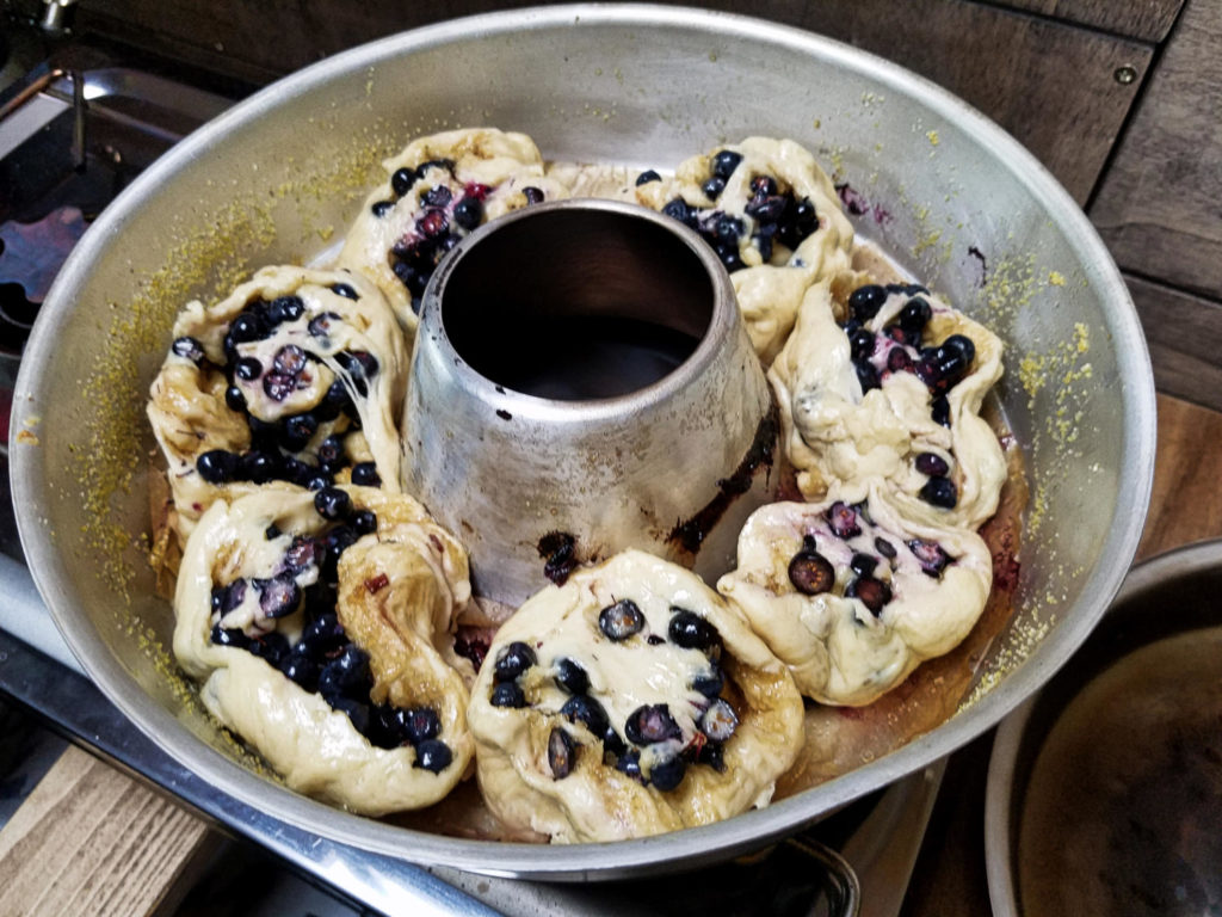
Q1. Is the blueberry cluster at pixel (326, 632) more than 20 cm from where the picture was taken? (Y/N)
A1. Y.

Q2. I'd like to know which is nearer the camera: the spot at pixel (736, 229) or the spot at pixel (464, 383).
A2. spot at pixel (464, 383)

Q3. what's the real distance the blueberry cluster at pixel (326, 632) to the spot at pixel (736, 229)
Give it in centimeters. Leave out the unit.
A3. 19.0

Q4. The spot at pixel (625, 358) is how far from the camera, in centimeters? Leave out the unit.
A4. 43.5

Q5. Along the viewing direction, how far away is the spot at pixel (291, 164), in centimeters? Leave out the unit.
A5. 46.4

Q6. Not the pixel distance, the real one: how far is the spot at pixel (625, 358) from the spot at pixel (291, 164), in centimeters? Leave out the unit.
A6. 14.1

